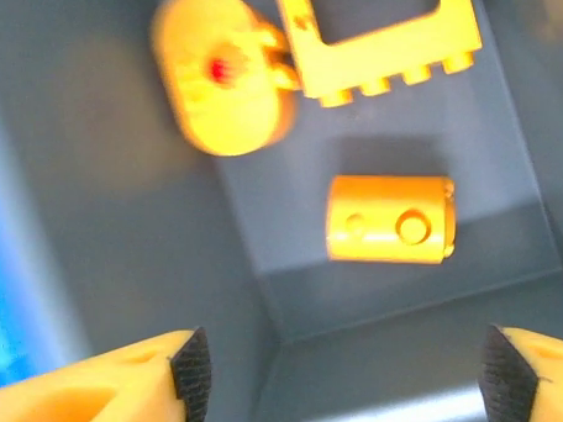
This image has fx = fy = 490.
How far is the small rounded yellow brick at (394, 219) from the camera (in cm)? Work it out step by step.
Physical size ≈ 4.9 cm
Opposite edges: (326, 218), (456, 220)
Apparent size = sqrt((456 - 326)^2 + (220 - 218)^2) = 130 px
Distance from the camera = focal length * physical size / apparent size = 490 * 4.9 / 130 = 18.5 cm
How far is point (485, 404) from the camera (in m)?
0.092
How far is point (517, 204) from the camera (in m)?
0.201
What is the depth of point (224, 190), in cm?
21.6
